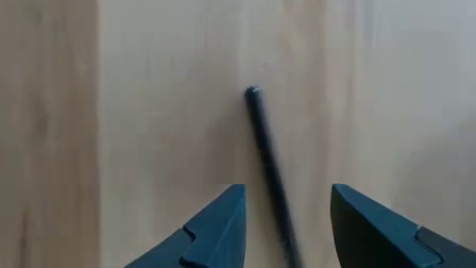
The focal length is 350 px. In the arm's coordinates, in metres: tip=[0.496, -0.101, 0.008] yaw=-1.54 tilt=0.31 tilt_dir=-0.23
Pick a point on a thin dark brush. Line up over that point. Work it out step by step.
Thin dark brush: pixel (271, 173)
Going straight down, the gripper lands at: (292, 195)
Gap right in the image ≈ -0.008 m
Gap up in the image ≈ 0.007 m
Image right, in the arm's axes = (cos(yaw), sin(yaw)) = (cos(-1.54), sin(-1.54)) = (0.031, -1.000)
Image up, in the arm's axes = (-sin(yaw), cos(yaw)) = (1.000, 0.031)
Move = gap right · image right + gap up · image up = -0.008 · (0.031, -1.000) + 0.007 · (1.000, 0.031) = (0.007, 0.008) m
New position = tip + move = (0.496, -0.101) + (0.007, 0.008) = (0.503, -0.093) m
Distance to move = √(0.007² + 0.008²) = 0.011 m
Lined up to begin with (within 0.02 m)? 0.011 < 0.02, so yes
